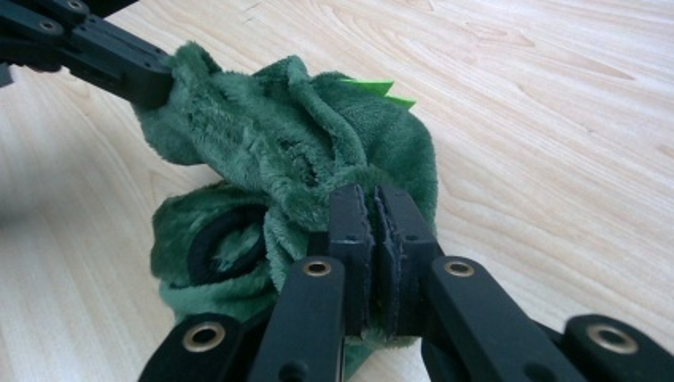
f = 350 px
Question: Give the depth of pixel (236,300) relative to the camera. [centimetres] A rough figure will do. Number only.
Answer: 15

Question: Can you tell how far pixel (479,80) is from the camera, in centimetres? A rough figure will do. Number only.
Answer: 26

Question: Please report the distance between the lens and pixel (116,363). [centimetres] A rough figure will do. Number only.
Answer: 18

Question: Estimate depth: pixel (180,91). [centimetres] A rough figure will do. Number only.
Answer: 16

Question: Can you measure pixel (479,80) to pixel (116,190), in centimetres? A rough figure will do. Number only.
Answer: 28

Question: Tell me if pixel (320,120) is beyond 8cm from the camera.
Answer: yes

